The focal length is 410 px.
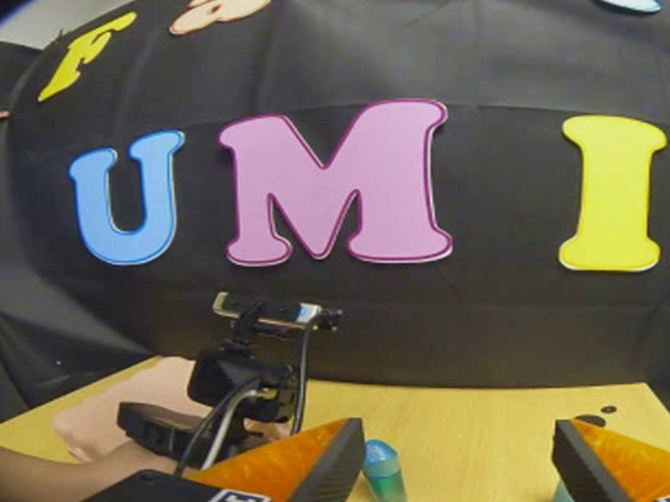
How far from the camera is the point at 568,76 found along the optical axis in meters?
0.473

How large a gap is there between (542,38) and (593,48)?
3.43 inches

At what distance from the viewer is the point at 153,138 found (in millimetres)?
691

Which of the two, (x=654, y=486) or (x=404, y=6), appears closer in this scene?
(x=654, y=486)

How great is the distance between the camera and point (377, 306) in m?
0.616

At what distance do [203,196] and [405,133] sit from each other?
1.212 ft

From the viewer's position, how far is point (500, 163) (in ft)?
1.709

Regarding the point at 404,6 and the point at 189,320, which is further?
the point at 189,320

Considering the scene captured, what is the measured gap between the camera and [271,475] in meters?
0.099

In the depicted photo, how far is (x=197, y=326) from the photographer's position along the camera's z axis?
0.745m

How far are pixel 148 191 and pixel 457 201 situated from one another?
1.891 ft

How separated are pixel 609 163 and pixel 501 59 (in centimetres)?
25.0

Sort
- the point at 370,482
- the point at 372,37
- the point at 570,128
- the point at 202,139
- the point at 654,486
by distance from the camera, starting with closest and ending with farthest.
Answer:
the point at 654,486 < the point at 370,482 < the point at 570,128 < the point at 372,37 < the point at 202,139

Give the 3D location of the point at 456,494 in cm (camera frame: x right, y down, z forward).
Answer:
(12.1, 32.4, 36.0)

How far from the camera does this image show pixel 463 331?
1.912 ft

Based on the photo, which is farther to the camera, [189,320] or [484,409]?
[189,320]

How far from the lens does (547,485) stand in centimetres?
33.2

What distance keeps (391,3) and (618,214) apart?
1.832 ft

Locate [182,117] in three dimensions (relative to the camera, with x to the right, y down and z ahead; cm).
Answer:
(-31.0, -28.7, 67.8)

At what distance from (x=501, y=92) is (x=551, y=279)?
1.111ft

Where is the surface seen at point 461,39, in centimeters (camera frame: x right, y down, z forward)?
(17.1, -39.0, 52.0)

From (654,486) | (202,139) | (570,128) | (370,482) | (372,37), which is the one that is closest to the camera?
(654,486)

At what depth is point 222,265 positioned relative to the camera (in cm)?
68.3
